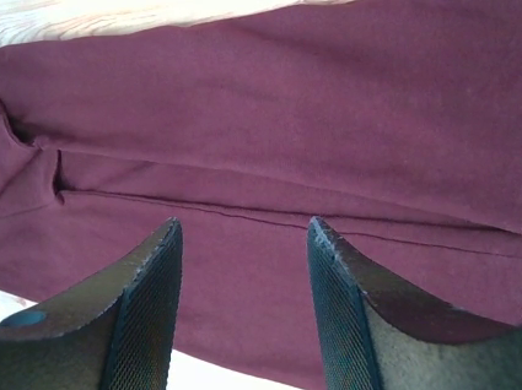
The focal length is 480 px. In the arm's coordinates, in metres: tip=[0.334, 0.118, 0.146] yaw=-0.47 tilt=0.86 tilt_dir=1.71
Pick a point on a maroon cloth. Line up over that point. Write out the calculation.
Maroon cloth: pixel (408, 117)
Spot straight below the gripper: (379, 163)
Offset right in the picture ≈ 0.014 m
Offset up in the picture ≈ 0.026 m
Picture right, in the arm's axes = (cos(yaw), sin(yaw)) = (cos(-0.47), sin(-0.47)) = (0.892, -0.453)
Picture up, in the arm's axes = (-sin(yaw), cos(yaw)) = (0.453, 0.892)
Move = offset right · picture right + offset up · picture up = 0.014 · (0.892, -0.453) + 0.026 · (0.453, 0.892) = (0.024, 0.017) m
Goal = tip + move = (0.334, 0.118) + (0.024, 0.017) = (0.358, 0.135) m
Length of the move = √(0.024² + 0.017²) = 0.029 m
Already lined up (within 0.02 m)? 0.029 ≥ 0.02, so no
